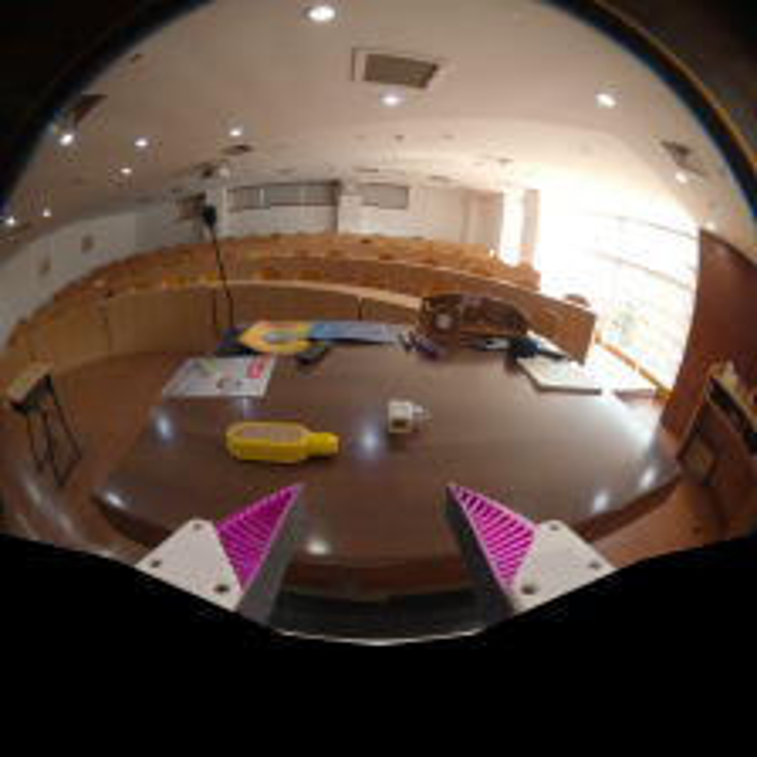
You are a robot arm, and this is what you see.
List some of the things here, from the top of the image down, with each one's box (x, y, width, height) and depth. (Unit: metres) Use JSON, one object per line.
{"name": "black gooseneck microphone", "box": [203, 206, 47, 149], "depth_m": 0.778}
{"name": "wooden chair", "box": [358, 274, 31, 17], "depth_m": 2.932}
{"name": "wooden chair", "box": [422, 280, 38, 17], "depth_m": 2.894}
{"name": "wooden chair", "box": [531, 308, 30, 33], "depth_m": 2.165}
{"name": "black remote control", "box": [294, 341, 37, 21], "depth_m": 0.793}
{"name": "white notebook", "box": [517, 358, 85, 37], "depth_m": 0.756}
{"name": "yellow bottle", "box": [226, 422, 112, 41], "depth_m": 0.413}

